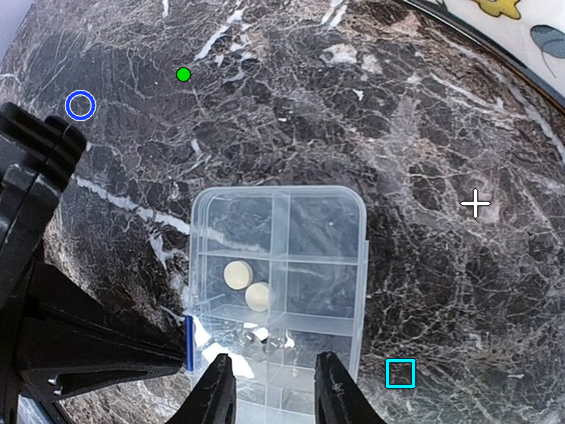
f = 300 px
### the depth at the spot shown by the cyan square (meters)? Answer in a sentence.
I'd say 0.106m.

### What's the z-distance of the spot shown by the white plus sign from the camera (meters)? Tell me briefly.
Close to 0.101m.

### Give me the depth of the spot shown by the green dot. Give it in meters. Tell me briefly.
Around 0.152m.

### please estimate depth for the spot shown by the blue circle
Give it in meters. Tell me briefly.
Estimated at 0.185m.

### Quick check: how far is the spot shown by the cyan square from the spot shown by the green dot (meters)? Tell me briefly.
Around 0.182m, point to point.

